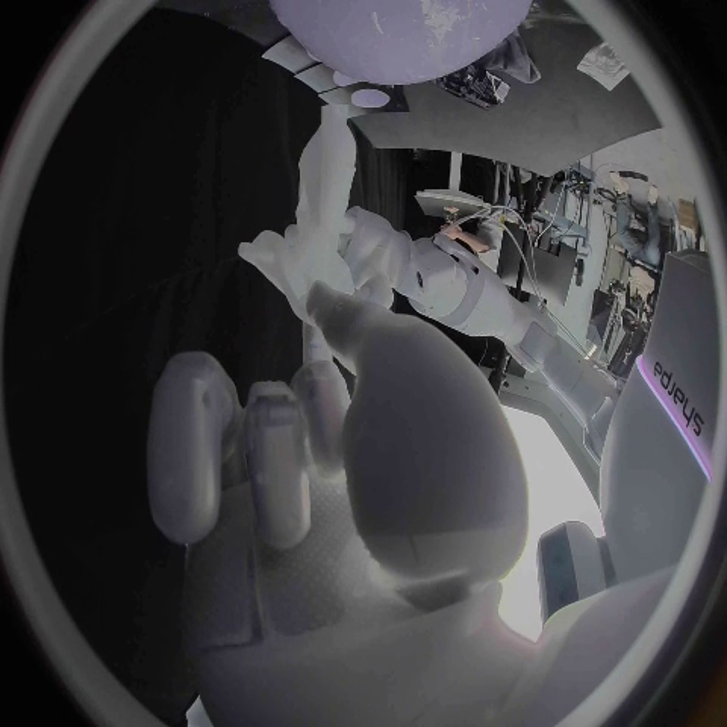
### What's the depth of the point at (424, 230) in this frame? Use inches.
90.8 in

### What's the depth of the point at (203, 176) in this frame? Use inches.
14.2 in

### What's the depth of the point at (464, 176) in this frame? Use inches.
50.2 in

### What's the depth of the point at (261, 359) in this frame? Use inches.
28.5 in

